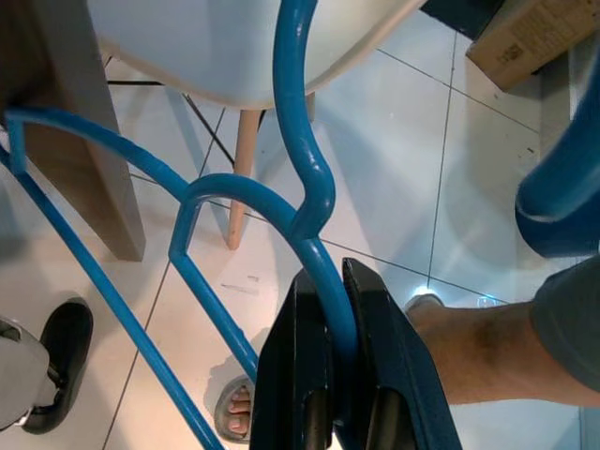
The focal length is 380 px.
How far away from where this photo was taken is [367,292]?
80 millimetres

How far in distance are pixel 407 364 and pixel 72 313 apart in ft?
2.126

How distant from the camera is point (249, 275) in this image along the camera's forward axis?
2.383 ft

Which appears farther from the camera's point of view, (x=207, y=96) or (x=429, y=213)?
(x=429, y=213)

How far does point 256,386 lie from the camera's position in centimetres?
6.7

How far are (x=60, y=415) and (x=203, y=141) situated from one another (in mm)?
514

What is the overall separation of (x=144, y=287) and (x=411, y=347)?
661 millimetres

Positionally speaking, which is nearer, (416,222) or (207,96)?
(207,96)

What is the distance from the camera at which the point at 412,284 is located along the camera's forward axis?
2.784 ft

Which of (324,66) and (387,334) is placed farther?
(324,66)

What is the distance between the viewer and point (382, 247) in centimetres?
84.9

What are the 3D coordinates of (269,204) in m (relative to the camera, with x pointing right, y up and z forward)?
(-0.005, 0.003, 0.076)

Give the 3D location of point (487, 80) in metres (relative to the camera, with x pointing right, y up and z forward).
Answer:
(0.527, 0.382, 1.047)

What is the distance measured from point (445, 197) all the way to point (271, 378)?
0.942 metres

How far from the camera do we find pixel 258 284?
0.728m

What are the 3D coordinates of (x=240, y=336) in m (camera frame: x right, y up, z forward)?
(-0.017, -0.036, 0.117)

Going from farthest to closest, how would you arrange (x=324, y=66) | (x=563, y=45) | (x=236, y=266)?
(x=563, y=45) > (x=236, y=266) > (x=324, y=66)

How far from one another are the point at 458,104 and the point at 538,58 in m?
0.249

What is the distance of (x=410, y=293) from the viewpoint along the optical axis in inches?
33.12

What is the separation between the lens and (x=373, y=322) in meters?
0.074

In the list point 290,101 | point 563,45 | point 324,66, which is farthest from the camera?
point 563,45

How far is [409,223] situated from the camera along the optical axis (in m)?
0.884

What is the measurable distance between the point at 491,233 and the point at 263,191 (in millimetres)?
996
